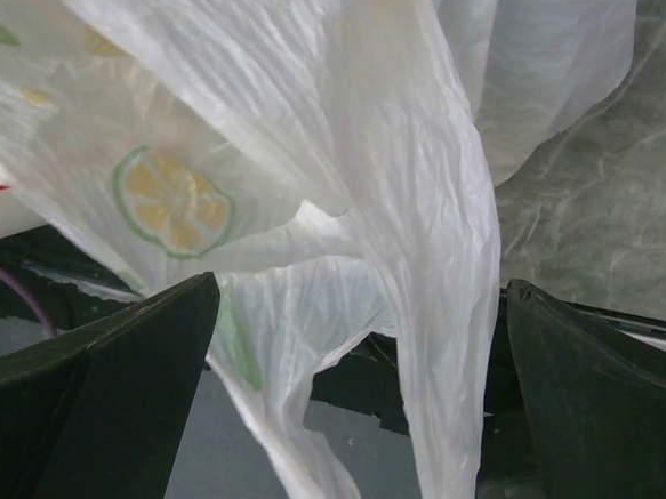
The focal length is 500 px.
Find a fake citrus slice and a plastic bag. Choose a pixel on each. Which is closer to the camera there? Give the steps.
Fake citrus slice: at (177, 210), depth ~ 24.9 cm
Plastic bag: at (208, 99), depth ~ 11.7 cm
Compare the depths: 11.7 < 24.9
Closer: plastic bag
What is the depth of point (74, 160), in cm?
22.5
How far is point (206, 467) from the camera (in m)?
0.45
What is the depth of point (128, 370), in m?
0.10
